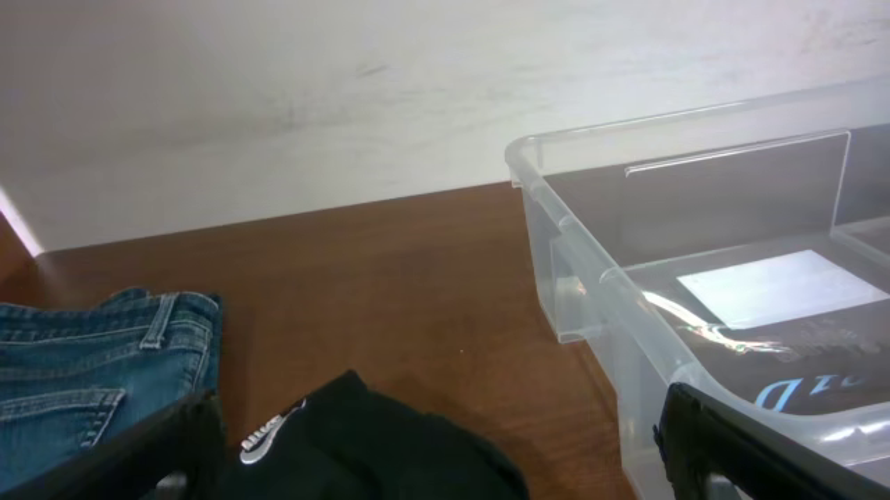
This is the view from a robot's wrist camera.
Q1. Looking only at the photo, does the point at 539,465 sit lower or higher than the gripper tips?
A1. The point at 539,465 is lower in the photo.

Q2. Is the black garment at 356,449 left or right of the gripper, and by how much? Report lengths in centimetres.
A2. Seen from the wrist camera, the black garment at 356,449 is offset from the fingertips by 4.7 centimetres to the left.

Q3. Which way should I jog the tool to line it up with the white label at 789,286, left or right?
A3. To bring the tool in line with the white label at 789,286, nudge it right.

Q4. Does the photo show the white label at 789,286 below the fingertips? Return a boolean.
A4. False.

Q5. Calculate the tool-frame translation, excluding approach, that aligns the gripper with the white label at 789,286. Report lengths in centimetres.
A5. The alignment correction needed for the white label at 789,286 in the tool frame is 26.9 centimetres to the right and 10.7 centimetres down.

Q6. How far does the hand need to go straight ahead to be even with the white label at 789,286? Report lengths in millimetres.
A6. The fingertips would draw level with the white label at 789,286 after a forward move of 233 millimetres.

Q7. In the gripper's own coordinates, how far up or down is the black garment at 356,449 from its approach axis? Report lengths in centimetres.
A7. The up/down offset of the black garment at 356,449 from the tool axis, in the gripper's own frame, is 12.6 centimetres down.

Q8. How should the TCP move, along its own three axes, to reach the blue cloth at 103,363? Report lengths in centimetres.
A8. In the gripper's frame, the offset from the fingertips to the blue cloth at 103,363 is 25.4 centimetres to the left, 14.8 centimetres down and 19.0 centimetres forward.

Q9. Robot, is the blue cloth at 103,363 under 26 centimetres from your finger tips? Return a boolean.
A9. false

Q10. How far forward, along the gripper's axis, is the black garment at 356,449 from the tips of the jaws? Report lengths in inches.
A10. The forward offset of the black garment at 356,449 from the gripper's fingertips along the gripper's pointing direction is 3.8 inches.

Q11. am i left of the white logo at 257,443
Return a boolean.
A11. false

